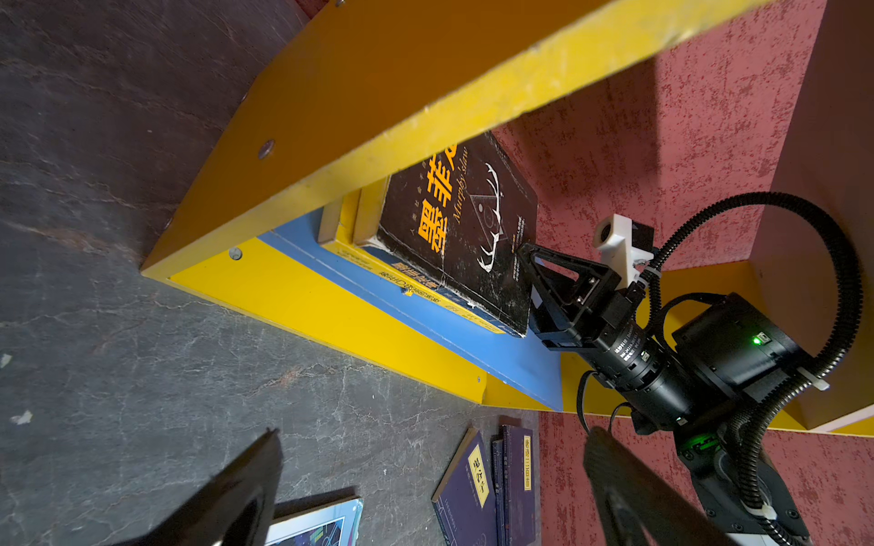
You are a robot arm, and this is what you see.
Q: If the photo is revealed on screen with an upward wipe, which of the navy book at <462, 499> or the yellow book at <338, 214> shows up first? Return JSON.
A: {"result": "the navy book"}
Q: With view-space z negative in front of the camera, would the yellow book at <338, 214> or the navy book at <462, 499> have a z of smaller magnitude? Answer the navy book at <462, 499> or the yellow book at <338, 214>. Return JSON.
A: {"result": "the yellow book"}
